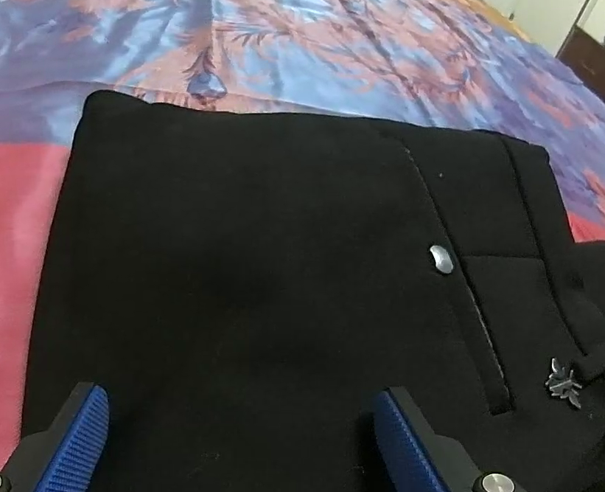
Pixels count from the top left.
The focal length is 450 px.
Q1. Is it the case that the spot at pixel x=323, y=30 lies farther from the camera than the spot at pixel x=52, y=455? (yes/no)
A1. Yes.

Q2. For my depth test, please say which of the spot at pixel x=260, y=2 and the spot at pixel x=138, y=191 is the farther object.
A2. The spot at pixel x=260, y=2.

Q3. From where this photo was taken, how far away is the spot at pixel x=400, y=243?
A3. 8.2 inches.

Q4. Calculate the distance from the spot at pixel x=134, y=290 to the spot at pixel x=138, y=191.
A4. 2.1 inches.

